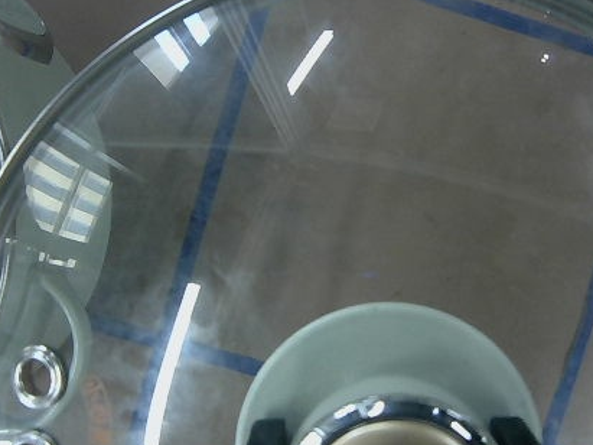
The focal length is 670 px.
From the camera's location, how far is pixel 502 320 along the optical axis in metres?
0.365

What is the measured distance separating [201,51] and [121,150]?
4.4 centimetres

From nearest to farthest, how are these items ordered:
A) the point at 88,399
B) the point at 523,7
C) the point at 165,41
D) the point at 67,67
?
the point at 523,7, the point at 165,41, the point at 88,399, the point at 67,67

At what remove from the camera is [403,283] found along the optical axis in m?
0.354

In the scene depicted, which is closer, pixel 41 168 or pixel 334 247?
pixel 41 168

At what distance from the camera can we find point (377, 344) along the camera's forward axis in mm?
144

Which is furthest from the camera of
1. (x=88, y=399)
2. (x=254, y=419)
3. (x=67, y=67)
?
(x=67, y=67)

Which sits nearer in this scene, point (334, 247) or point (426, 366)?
point (426, 366)

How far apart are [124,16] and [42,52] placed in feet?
0.271

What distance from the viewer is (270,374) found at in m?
0.152

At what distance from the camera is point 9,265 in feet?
0.680

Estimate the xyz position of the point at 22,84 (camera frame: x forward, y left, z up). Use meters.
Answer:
(0.283, 0.113, 0.057)

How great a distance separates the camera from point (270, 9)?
7.36 inches

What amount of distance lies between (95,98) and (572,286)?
0.261 m

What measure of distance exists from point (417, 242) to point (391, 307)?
8.04 inches

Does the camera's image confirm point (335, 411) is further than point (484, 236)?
No

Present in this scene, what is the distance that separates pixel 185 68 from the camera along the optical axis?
0.204m

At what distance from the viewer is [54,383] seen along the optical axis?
0.208m

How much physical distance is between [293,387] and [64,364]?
0.313 feet

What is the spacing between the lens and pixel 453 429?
0.125 meters

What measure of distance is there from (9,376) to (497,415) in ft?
0.469

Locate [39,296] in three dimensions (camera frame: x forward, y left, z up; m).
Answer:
(0.211, 0.079, -0.023)

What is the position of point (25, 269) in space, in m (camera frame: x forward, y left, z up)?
(0.210, 0.082, -0.014)
